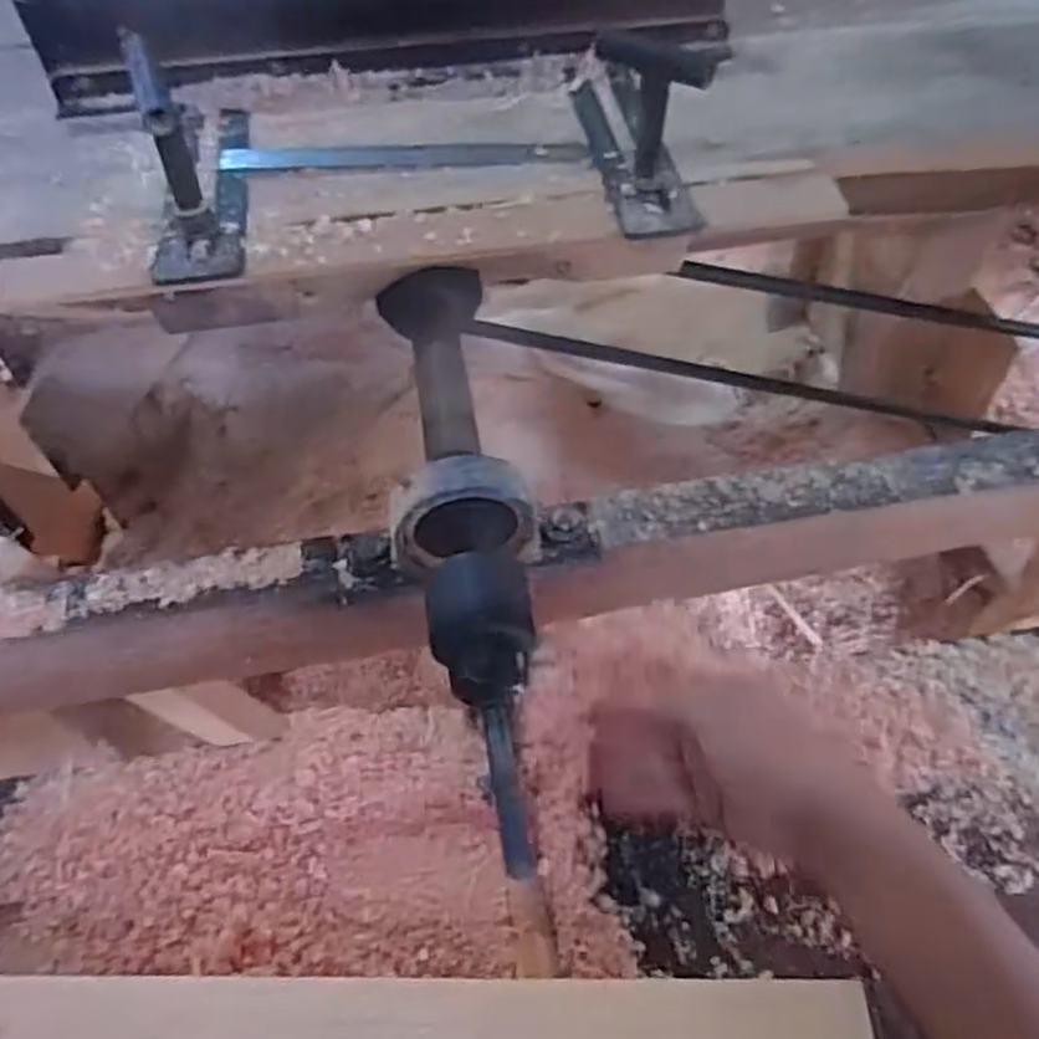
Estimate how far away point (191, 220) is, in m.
0.572
